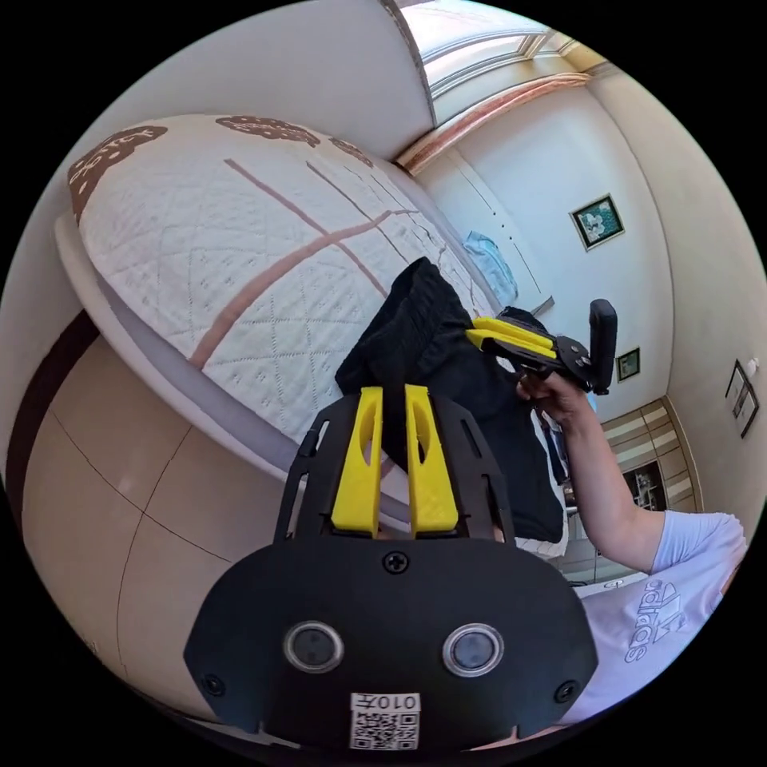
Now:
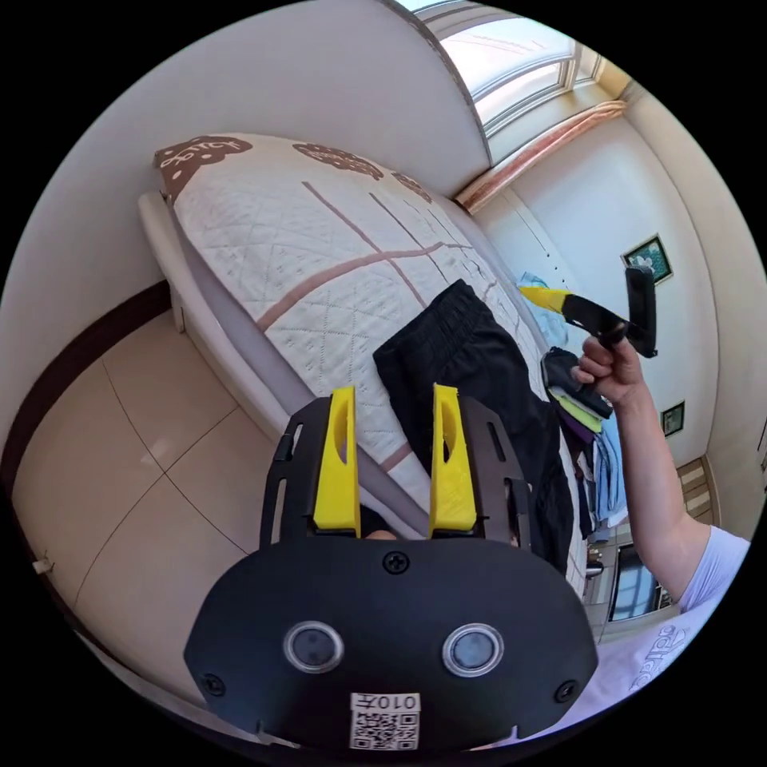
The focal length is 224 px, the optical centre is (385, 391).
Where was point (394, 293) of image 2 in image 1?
[350, 286]
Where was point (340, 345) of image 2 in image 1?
[298, 368]
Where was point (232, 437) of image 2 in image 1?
[197, 456]
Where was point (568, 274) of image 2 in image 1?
[515, 231]
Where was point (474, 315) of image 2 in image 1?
[441, 302]
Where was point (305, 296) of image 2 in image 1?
[243, 314]
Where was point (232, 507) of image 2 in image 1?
[217, 528]
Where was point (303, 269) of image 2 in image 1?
[234, 277]
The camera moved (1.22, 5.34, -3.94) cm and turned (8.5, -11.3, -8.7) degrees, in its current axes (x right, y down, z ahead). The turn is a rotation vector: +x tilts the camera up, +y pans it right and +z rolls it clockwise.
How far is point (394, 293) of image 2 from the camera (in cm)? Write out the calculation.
Same point in image 1: (350, 286)
Lens distortion: small
With the camera's turn undone = (350, 286) rotated by (-8.5, 11.3, 8.7) degrees = (408, 324)
Parallax in y = 324 - 293 = 31 px
Pixels from centre = 324 - 391 = -67 px
Depth = (focal length * move down - pixels from centre * move ahead) / parallax = (224 * 5.34 - (-67) * (-3.94)) / 31 = (1196.16 - 263.98) / 31 = 932.18 / 31 = 30.1 cm
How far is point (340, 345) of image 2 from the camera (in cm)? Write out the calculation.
Same point in image 1: (298, 368)
Lens distortion: small
With the camera's turn undone = (298, 368) rotated by (-8.5, 11.3, 8.7) degrees = (348, 393)
Parallax in y = 393 - 345 = 48 px
Pixels from centre = 393 - 391 = 2 px
Depth = (focal length * move down - pixels from centre * move ahead) / parallax = (224 * 5.34 - 2 * (-3.94)) / 48 = (1196.16 - (-7.88)) / 48 = 1204.04 / 48 = 25.1 cm
